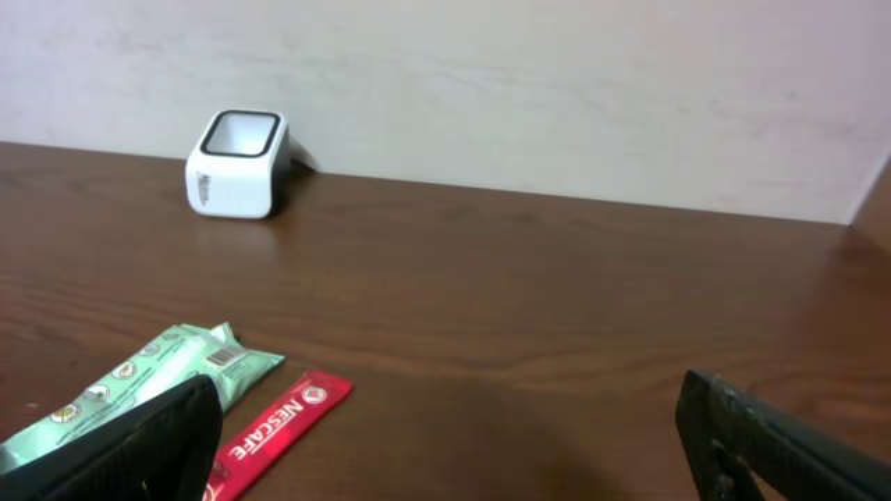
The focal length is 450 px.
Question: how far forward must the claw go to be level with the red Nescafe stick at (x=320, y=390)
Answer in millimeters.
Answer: 158 mm

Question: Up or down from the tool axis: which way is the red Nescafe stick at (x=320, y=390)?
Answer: down

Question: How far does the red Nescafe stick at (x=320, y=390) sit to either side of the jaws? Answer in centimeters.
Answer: 8.0 cm to the left

